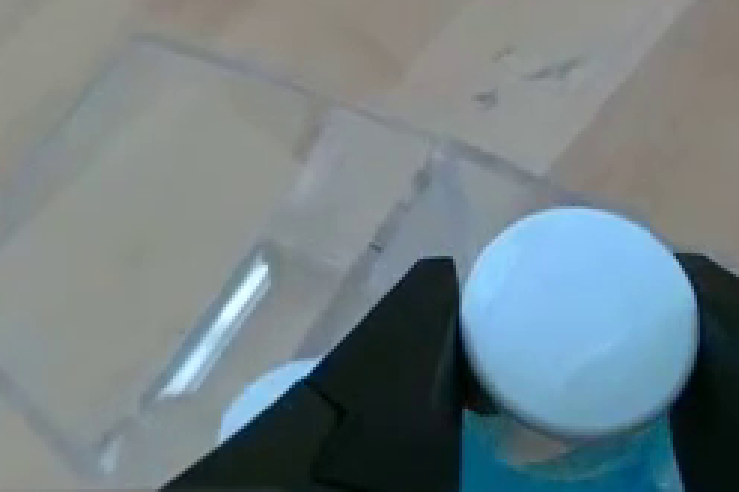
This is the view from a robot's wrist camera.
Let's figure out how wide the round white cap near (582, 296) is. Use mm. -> Edge to edge, the round white cap near (582, 296) spans 21 mm.
